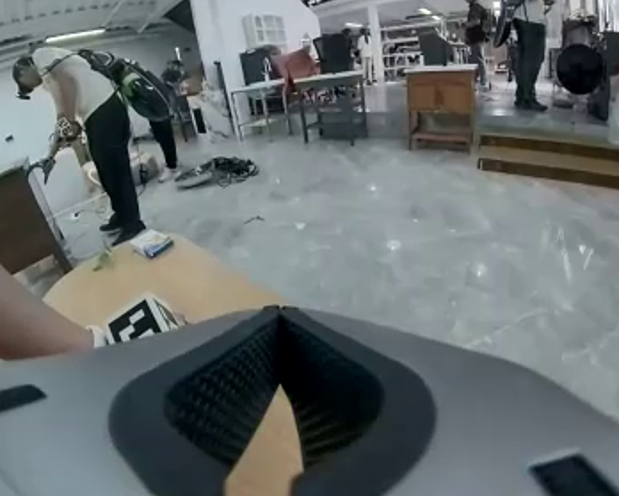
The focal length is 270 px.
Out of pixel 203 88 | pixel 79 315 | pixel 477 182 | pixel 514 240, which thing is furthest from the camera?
pixel 203 88

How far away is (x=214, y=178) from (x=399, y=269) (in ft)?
6.237

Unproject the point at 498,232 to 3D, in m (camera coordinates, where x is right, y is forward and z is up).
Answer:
(1.001, 1.290, 0.041)

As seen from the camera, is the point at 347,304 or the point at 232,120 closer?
the point at 347,304

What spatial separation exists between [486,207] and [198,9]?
16.103 ft

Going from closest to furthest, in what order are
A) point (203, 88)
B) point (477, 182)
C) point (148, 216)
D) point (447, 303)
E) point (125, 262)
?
point (125, 262) < point (447, 303) < point (477, 182) < point (148, 216) < point (203, 88)

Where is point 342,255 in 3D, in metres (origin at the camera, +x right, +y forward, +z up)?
(0.163, 1.349, -0.037)

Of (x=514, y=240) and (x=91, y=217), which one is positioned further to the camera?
(x=91, y=217)

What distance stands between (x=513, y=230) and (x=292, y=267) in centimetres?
117.4

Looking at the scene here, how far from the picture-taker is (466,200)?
1.572 meters

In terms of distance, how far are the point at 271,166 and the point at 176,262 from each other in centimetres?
203.7

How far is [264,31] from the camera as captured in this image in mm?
3890

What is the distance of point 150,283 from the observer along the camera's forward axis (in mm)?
624

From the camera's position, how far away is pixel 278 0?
375.7 centimetres

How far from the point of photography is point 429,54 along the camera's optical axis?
6.663ft

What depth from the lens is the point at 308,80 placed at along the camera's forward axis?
2.535 m

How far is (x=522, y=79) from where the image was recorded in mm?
2056

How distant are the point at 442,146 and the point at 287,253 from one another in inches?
77.86

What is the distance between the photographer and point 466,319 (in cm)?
95.3

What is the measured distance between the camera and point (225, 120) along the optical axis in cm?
380.2

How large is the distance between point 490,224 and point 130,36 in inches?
256.94

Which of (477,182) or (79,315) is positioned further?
(477,182)

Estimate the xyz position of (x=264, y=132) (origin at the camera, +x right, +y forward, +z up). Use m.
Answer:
(-0.700, 3.853, 1.785)
